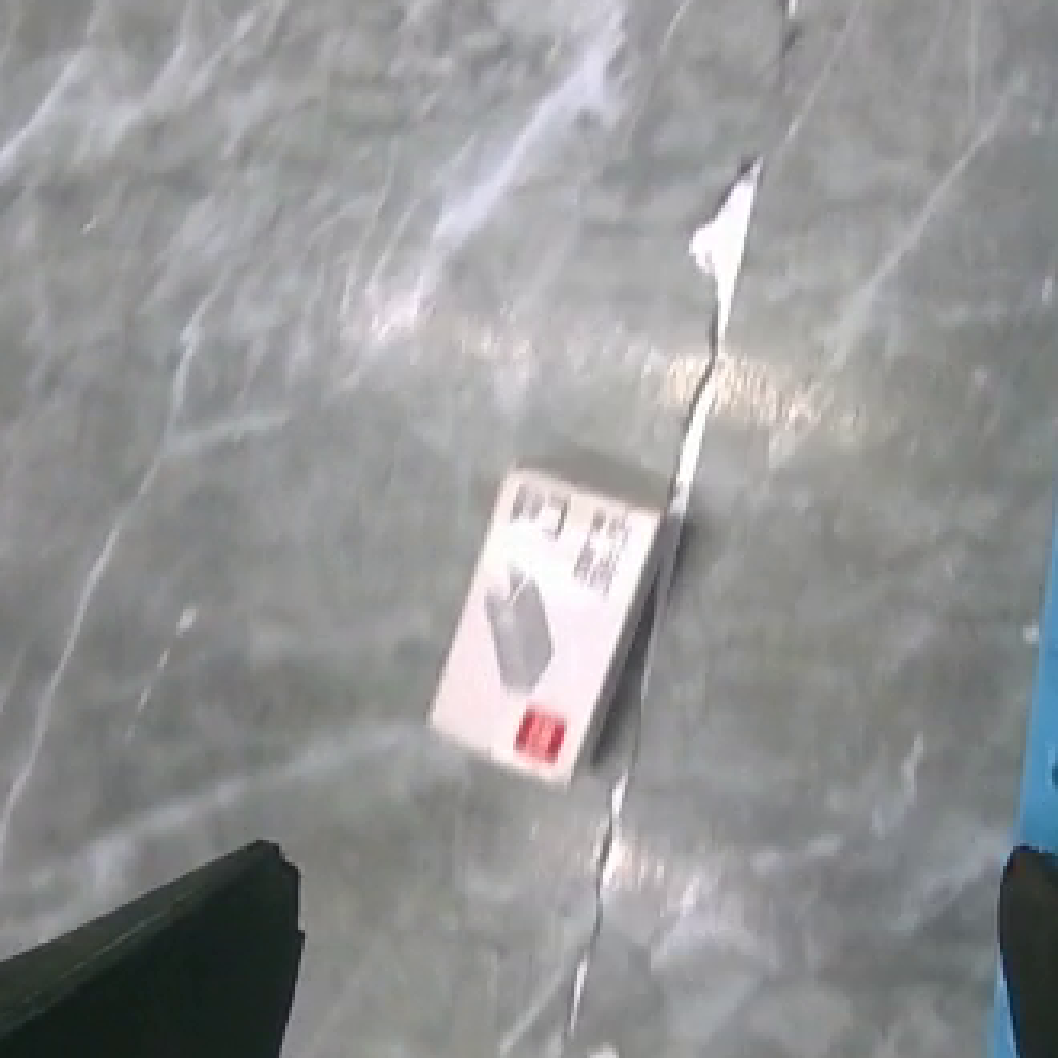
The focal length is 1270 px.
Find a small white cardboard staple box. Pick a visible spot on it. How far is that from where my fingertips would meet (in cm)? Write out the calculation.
Where the fingertips would meet: pixel (645, 874), depth: about 14.9 cm
Small white cardboard staple box: pixel (572, 549), depth: about 22.8 cm
Ahead = object depth - fingertip depth = 22.8 - 14.9 = 7.9 cm
Right of the fingertips: about -1.6 cm
Down from the fingertips: about -4.9 cm
Distance = sqrt(ahead^2 + right^2 + down^2) = sqrt(7.9^2 + (-1.6)^2 + (-4.9)^2) = 9.4 cm
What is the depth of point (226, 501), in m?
0.260
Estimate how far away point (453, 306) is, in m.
0.242
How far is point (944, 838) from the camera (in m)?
0.236
